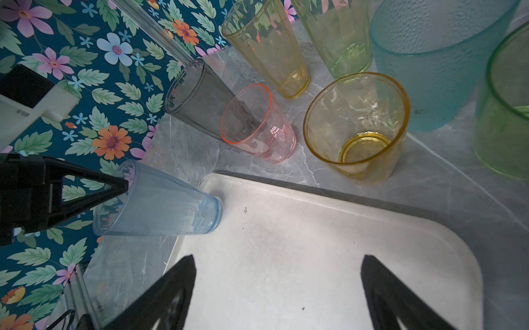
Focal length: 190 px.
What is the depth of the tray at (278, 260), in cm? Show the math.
Actual span: about 40.1 cm
Opposite edges: (172, 251), (470, 251)
Apparent span = 470 - 172 = 298 px
Depth = focal length * actual span / apparent span = 190 * 40.1 / 298 = 25.6 cm
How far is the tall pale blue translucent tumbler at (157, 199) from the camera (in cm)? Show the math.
Actual span: about 7.9 cm
Opposite edges: (156, 235), (158, 170)
Apparent span = sqrt((158 - 156)^2 + (235 - 170)^2) = 65 px
Depth = focal length * actual span / apparent span = 190 * 7.9 / 65 = 23.1 cm
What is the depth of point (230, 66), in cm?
51.1
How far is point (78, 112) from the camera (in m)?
0.542
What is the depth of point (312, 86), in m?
0.318
